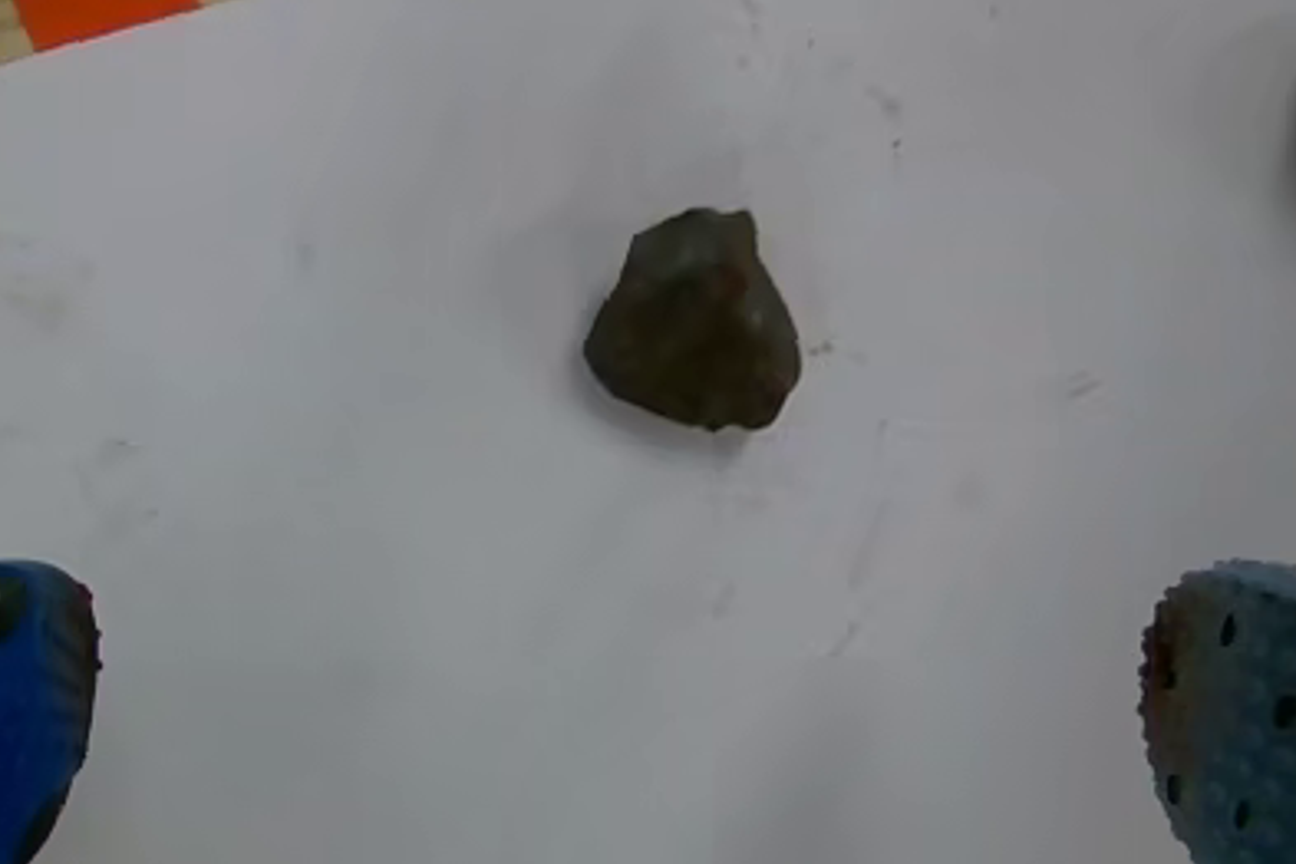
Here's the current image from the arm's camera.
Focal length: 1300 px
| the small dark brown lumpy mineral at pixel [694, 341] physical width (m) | 0.024 |
